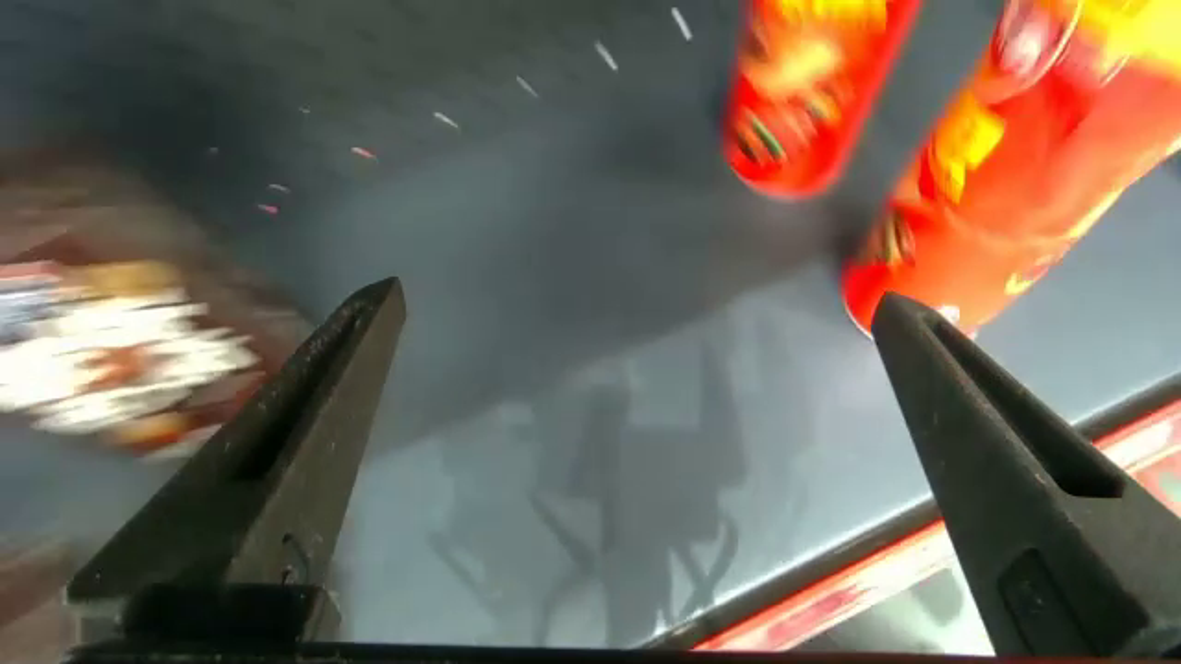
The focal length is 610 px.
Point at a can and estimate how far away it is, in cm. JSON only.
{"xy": [1060, 126], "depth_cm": 16.7}
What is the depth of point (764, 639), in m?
0.26
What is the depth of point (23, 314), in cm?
19.8
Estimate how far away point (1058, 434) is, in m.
0.09
